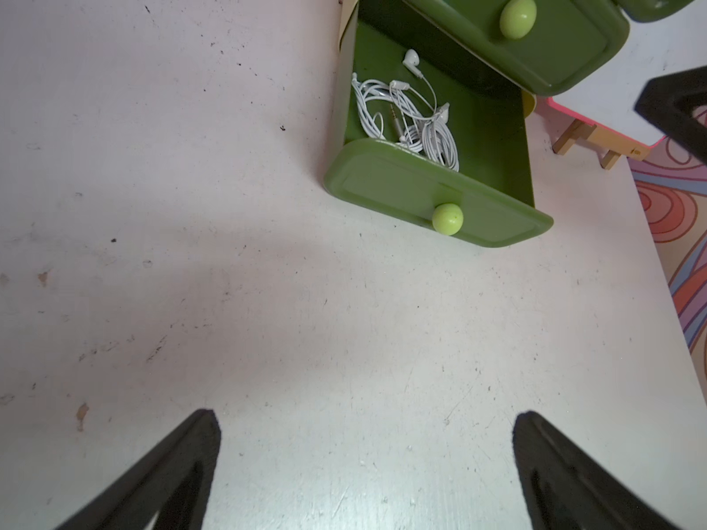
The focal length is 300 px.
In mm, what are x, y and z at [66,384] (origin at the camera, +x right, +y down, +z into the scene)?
(-129, 51, 144)

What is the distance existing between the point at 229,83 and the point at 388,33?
0.566ft

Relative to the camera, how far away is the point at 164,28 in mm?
206

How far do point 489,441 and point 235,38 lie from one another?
36.0 centimetres

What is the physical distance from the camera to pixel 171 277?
172mm

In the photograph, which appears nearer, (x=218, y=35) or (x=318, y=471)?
(x=318, y=471)

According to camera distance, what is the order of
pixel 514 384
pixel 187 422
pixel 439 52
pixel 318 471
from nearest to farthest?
pixel 187 422 < pixel 318 471 < pixel 514 384 < pixel 439 52

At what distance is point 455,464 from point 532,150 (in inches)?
15.06

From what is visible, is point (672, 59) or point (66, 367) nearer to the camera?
point (66, 367)

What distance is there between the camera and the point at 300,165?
0.743 feet

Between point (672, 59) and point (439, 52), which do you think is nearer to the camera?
point (439, 52)

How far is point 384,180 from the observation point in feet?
0.662

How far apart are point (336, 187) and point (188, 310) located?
0.118 meters

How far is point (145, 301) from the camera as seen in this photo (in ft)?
0.540

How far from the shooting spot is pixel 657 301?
0.459 m

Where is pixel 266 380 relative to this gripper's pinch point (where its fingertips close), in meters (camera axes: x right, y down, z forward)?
(-0.057, 0.015, 0.084)

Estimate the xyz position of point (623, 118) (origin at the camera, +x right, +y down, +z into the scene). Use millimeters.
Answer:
(397, -203, 404)

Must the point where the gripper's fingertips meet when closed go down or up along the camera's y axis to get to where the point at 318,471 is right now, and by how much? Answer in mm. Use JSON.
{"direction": "down", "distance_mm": 66}

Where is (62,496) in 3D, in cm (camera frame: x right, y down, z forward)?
(-12.2, 9.1, 13.5)

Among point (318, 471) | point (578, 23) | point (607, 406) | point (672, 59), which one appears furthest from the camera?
point (672, 59)

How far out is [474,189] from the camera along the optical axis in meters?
0.201

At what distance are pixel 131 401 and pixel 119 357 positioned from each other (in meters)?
0.021

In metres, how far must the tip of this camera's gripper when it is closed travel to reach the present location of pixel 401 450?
0.133

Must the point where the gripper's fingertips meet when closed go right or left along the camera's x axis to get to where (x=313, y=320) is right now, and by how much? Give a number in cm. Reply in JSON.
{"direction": "left", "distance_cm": 3.3}

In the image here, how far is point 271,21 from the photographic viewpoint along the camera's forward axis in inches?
9.76

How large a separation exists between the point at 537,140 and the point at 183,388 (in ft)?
1.614

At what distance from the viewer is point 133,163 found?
17.8cm
